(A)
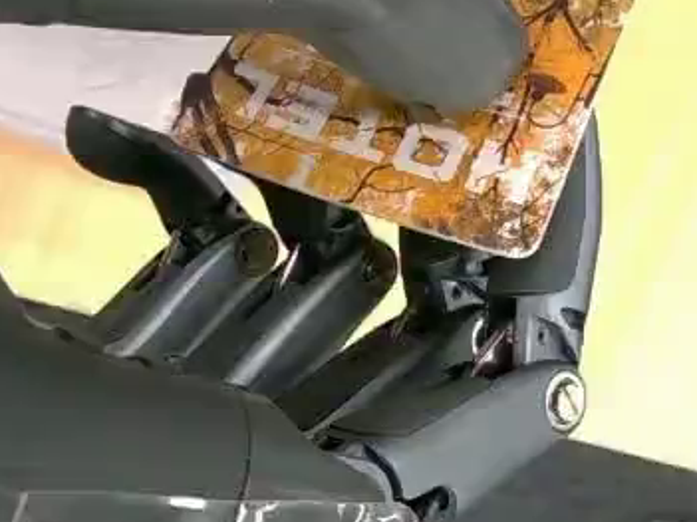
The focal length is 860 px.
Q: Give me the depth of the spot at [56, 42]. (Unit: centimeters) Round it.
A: 27 centimeters
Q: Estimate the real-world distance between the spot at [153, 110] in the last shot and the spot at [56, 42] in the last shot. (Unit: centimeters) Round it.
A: 3 centimeters
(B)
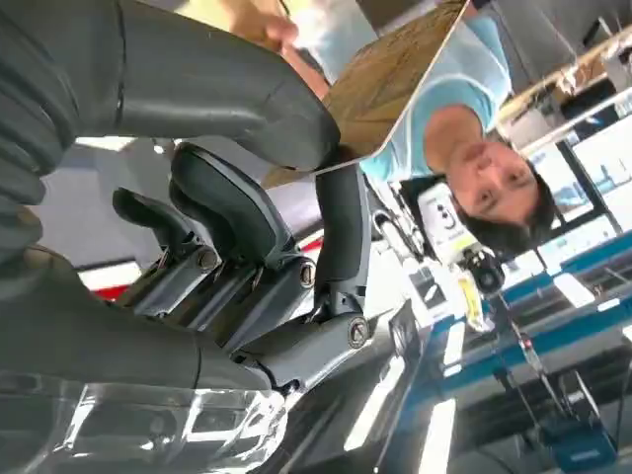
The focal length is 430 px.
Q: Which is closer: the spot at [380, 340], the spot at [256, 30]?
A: the spot at [256, 30]
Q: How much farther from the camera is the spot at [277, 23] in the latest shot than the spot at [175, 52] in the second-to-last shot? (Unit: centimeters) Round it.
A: 23 centimeters
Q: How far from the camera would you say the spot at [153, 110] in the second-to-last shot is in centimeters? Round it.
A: 28 centimeters
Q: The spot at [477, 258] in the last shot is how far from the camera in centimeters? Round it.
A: 209 centimeters
